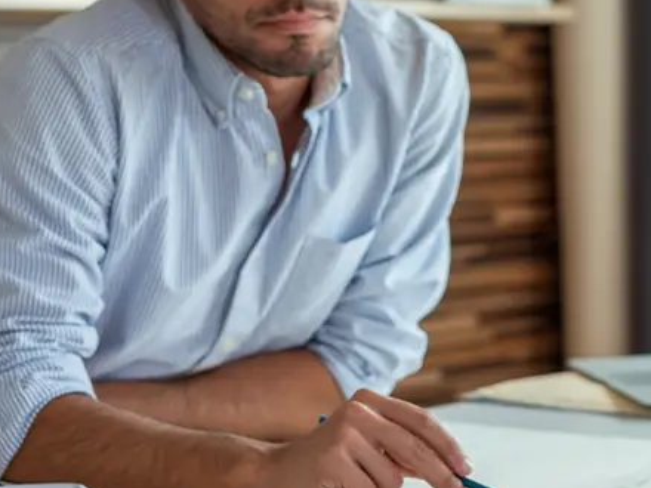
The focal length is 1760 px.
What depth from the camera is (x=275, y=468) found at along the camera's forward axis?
1.46m

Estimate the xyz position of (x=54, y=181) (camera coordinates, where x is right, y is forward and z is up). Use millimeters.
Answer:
(-270, 1779, 63)

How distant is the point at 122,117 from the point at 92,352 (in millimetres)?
246

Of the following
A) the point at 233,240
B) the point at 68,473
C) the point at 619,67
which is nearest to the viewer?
the point at 68,473

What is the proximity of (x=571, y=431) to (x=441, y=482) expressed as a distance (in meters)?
0.45

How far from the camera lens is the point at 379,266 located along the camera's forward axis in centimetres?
204

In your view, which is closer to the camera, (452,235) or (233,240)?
(233,240)

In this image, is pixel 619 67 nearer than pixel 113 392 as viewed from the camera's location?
No

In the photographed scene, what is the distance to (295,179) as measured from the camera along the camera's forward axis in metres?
1.96

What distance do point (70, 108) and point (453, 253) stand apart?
1.93 metres

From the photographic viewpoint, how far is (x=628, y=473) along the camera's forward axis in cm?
159

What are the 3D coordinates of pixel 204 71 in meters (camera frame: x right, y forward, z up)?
(-0.13, 1.93, 0.19)

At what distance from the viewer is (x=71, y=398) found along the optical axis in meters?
1.66

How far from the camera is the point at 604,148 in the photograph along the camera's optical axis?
144 inches

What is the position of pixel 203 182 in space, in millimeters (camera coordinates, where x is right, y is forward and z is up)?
(-131, 1913, 66)

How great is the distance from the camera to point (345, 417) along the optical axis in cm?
145

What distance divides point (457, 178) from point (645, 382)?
0.34 meters

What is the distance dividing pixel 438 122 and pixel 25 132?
0.54 m

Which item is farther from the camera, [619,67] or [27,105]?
[619,67]

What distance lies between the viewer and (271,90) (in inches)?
78.7

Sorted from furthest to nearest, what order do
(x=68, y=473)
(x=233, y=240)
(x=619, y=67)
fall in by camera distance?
(x=619, y=67) > (x=233, y=240) > (x=68, y=473)

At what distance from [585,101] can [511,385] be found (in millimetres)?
1639

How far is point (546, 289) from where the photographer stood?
3857 mm
